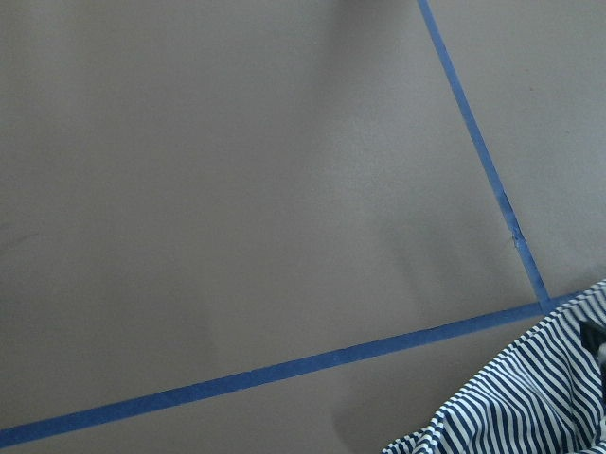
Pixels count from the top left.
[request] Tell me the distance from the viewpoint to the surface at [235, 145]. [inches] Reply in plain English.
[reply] The surface at [235, 145] sits 13.2 in from the camera.
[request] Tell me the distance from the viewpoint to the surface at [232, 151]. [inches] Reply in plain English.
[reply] The surface at [232, 151] sits 13.2 in from the camera.
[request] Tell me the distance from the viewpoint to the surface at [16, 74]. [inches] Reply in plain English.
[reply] The surface at [16, 74] sits 12.9 in from the camera.
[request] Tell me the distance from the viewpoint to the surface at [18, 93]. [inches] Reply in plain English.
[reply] The surface at [18, 93] sits 12.8 in from the camera.
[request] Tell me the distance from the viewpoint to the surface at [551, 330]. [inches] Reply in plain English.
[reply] The surface at [551, 330] sits 12.2 in from the camera.
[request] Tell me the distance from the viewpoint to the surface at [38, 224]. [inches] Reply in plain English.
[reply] The surface at [38, 224] sits 11.6 in from the camera.
